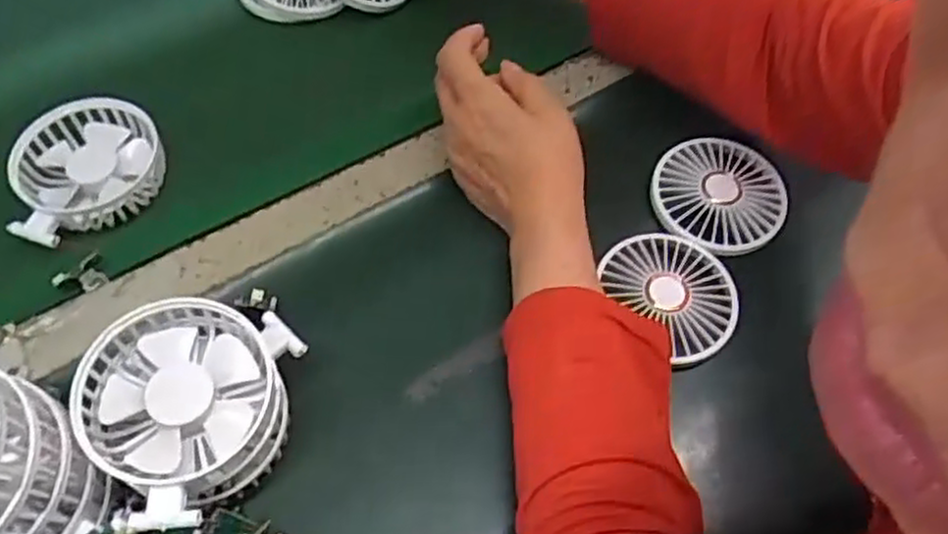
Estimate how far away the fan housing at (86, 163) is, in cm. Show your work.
Opposite edges: (6, 171), (166, 171)
True size ≈ 10.4 cm
Size in the image = 166 − 6 = 160 px
Focal length ≈ 750 px
Depth = focal length × true size / size in the image = 750 × 10.4 / 160 = 48.8 cm
